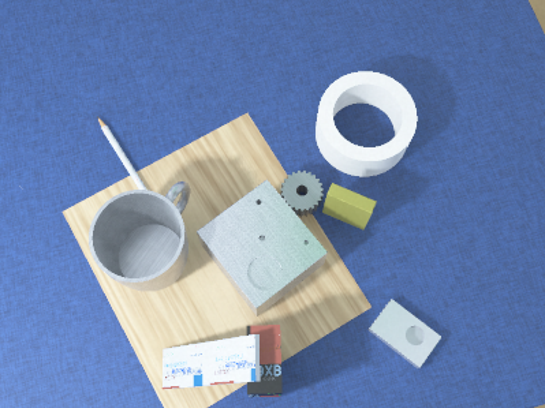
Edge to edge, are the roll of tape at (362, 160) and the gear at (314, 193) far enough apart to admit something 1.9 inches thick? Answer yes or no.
No.
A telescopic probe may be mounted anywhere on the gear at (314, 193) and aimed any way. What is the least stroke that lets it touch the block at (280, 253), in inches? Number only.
0.2
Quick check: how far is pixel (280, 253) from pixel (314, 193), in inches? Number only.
3.5
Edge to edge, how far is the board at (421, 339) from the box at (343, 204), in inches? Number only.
3.2
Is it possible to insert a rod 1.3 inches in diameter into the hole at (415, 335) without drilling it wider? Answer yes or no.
No.
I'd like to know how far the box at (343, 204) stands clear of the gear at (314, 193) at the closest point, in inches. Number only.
0.2
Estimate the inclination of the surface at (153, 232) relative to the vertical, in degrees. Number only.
89
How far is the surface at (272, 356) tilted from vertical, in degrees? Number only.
90
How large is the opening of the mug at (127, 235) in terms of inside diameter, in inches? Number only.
3.3
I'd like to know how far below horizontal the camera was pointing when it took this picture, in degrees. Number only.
72
